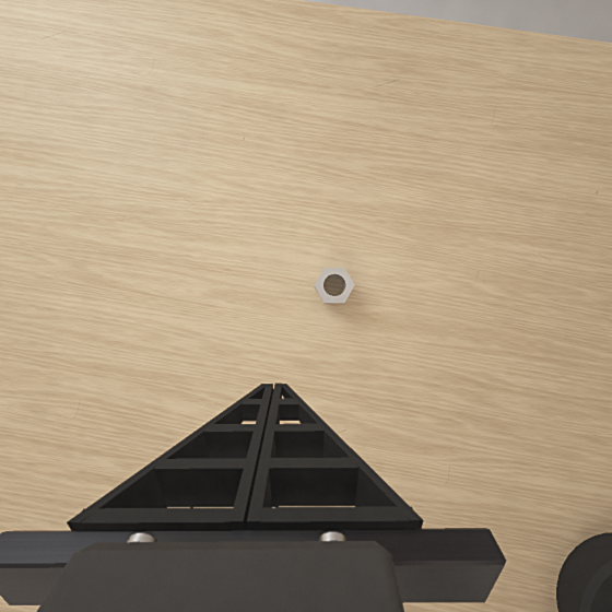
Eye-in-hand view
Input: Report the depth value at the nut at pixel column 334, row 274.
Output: about 20.4 centimetres
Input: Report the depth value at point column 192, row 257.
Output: about 21.6 centimetres
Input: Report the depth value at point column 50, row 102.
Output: about 22.7 centimetres
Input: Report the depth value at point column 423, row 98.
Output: about 22.3 centimetres
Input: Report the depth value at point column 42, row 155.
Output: about 22.4 centimetres
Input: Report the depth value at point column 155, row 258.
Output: about 21.7 centimetres
